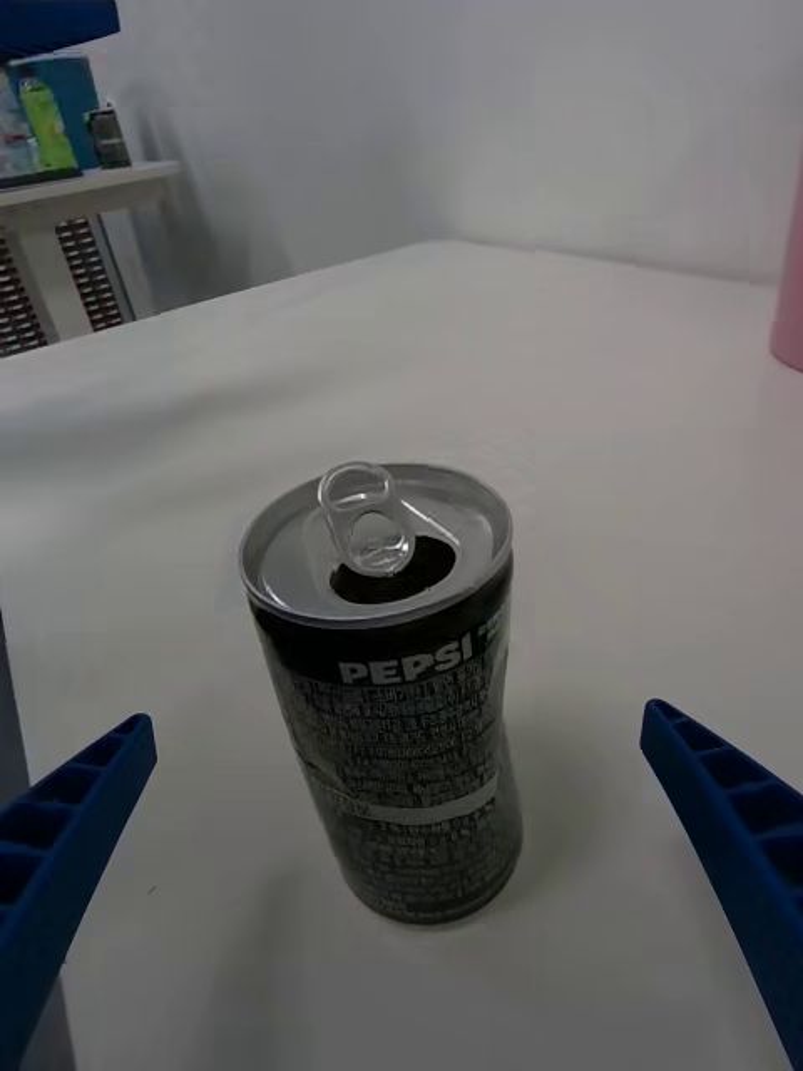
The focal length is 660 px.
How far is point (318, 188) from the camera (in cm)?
111.6
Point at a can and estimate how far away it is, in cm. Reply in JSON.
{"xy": [393, 703], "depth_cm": 11.2}
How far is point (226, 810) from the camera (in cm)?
19.6
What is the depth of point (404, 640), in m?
0.10
